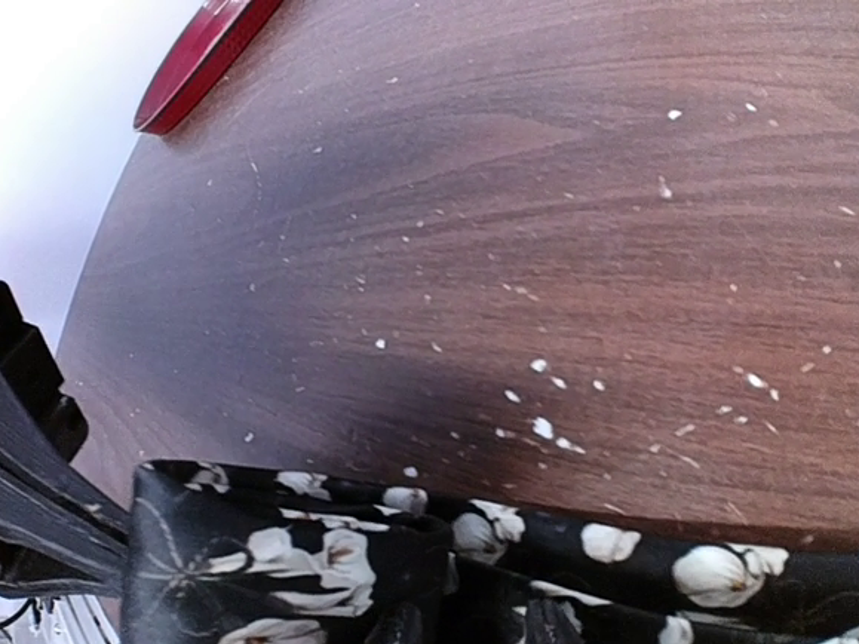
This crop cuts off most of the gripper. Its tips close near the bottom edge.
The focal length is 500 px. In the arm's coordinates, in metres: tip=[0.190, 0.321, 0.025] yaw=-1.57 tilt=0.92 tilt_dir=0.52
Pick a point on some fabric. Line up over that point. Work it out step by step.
Fabric: at (264, 572)
Where the gripper would land: (505, 614)
Offset right in the image ≈ -0.013 m
Offset up in the image ≈ 0.012 m
Image right, in the arm's axes = (cos(yaw), sin(yaw)) = (cos(-1.57), sin(-1.57)) = (0.001, -1.000)
Image up, in the arm's axes = (-sin(yaw), cos(yaw)) = (1.000, 0.001)
Move = offset right * image right + offset up * image up = -0.013 * (0.001, -1.000) + 0.012 * (1.000, 0.001) = (0.012, 0.013) m
New position = tip + move = (0.190, 0.321) + (0.012, 0.013) = (0.202, 0.334) m
Distance to move = sqrt(0.012^2 + 0.013^2) = 0.018 m
Lined up already (within 0.02 m)? 0.018 < 0.02, so yes
